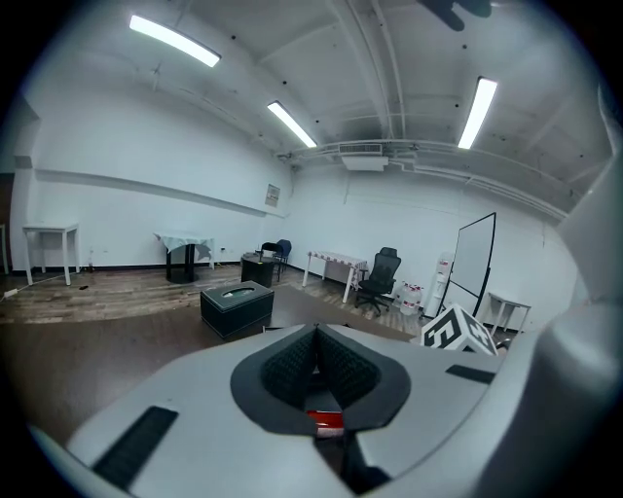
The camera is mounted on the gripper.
**Between the spot at pixel (357, 175) and the spot at pixel (407, 174), which is further from where the shot was taken? Reply in plain English.**
In terms of distance to the camera, between the spot at pixel (407, 174) and the spot at pixel (357, 175) the larger belongs to the spot at pixel (357, 175).

**How far does the camera sit from the spot at pixel (338, 214) in m? No need to be exact. Reply in plain English.**
The distance between the camera and the spot at pixel (338, 214) comes out to 3.9 m.

**The spot at pixel (382, 138) and the spot at pixel (289, 215): which is further from the camera? Reply in plain English.**
Comparing the spot at pixel (289, 215) and the spot at pixel (382, 138), the more distant object is the spot at pixel (289, 215).

**Would you say the spot at pixel (335, 139) or the spot at pixel (421, 162) is farther from the camera? Reply in plain English.**
Measured from the camera, the farther of the spot at pixel (335, 139) and the spot at pixel (421, 162) is the spot at pixel (335, 139).

